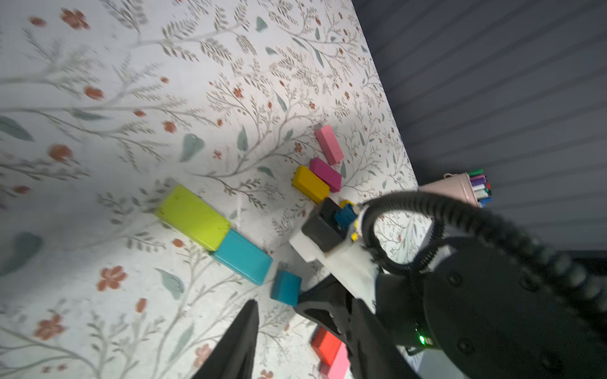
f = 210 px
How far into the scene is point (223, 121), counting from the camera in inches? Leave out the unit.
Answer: 9.7
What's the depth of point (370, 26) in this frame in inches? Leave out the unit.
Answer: 24.6
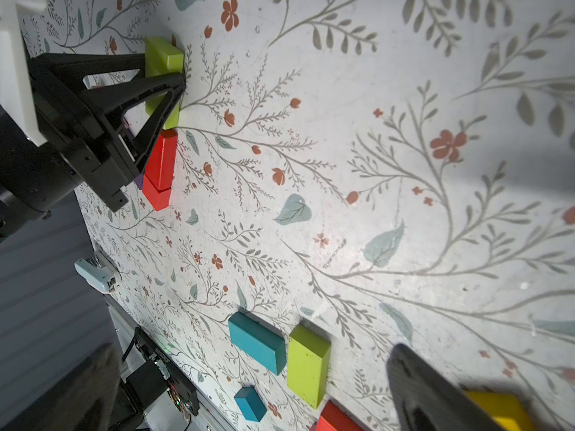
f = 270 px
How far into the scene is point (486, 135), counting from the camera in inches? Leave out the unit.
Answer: 4.7
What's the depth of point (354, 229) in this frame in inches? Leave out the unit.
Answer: 6.6
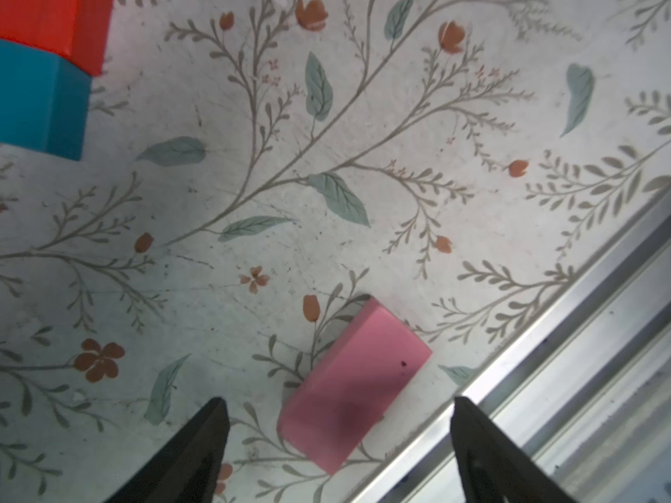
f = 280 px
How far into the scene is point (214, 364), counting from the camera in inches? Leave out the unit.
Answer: 4.6
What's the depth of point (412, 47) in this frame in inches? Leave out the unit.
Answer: 4.4
